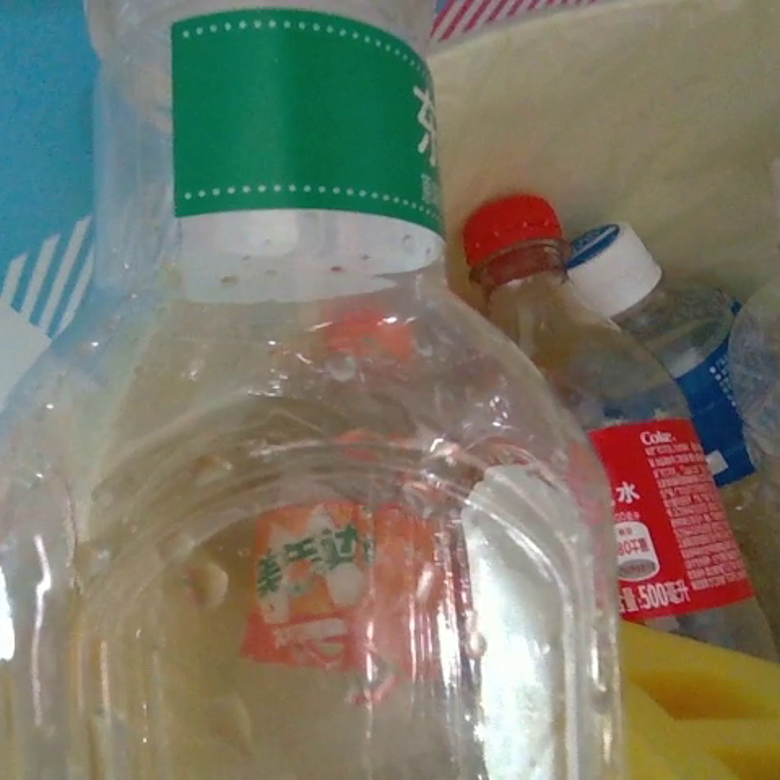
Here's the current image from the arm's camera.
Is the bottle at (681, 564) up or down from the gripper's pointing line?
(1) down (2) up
(1) down
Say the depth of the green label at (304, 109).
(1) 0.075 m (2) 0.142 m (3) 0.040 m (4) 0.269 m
(1) 0.075 m
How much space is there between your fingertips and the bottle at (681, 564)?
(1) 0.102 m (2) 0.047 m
(1) 0.102 m
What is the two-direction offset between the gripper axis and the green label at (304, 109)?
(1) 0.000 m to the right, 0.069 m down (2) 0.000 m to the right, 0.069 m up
(2) 0.000 m to the right, 0.069 m up
